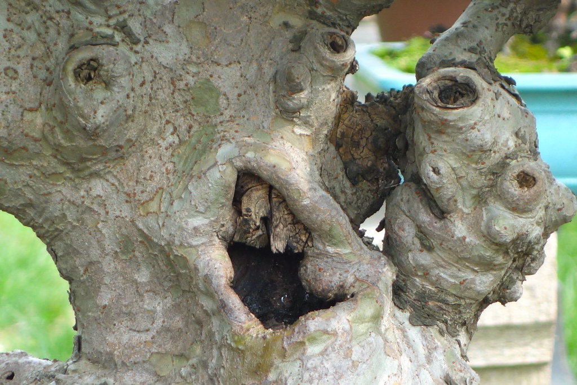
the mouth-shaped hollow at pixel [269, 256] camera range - 37.3 centimeters
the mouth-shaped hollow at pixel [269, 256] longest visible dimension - 5.6 centimeters
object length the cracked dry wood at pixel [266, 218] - 3.3 centimeters
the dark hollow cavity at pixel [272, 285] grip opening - 3.7 centimeters
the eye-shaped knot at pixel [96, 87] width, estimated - 2.3 centimeters
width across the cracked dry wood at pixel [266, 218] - 2.2 centimeters
